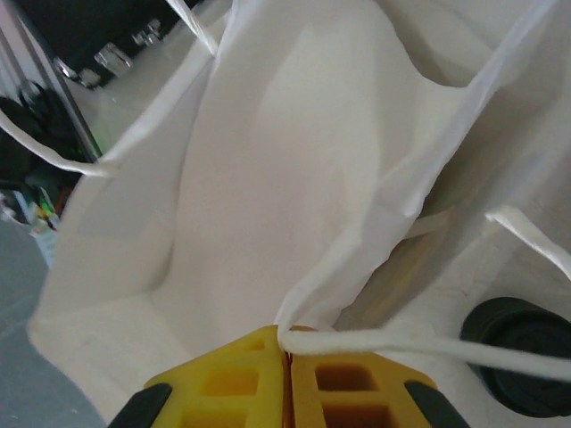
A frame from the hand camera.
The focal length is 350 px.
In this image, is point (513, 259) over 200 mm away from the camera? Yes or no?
yes
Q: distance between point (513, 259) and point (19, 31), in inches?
26.0 in
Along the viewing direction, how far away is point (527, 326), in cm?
28.5 cm
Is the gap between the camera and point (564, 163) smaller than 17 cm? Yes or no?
no
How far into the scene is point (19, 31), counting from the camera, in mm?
466 mm
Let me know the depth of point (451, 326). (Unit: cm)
35.4 cm
